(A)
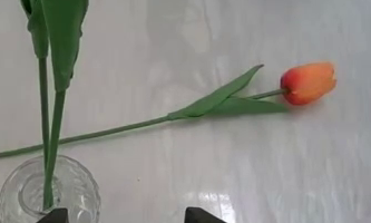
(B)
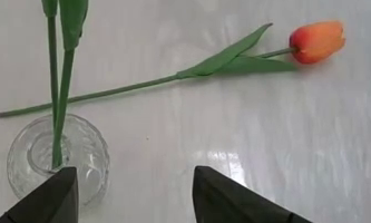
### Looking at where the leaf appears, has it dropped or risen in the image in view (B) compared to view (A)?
risen

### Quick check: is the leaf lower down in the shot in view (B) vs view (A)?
no

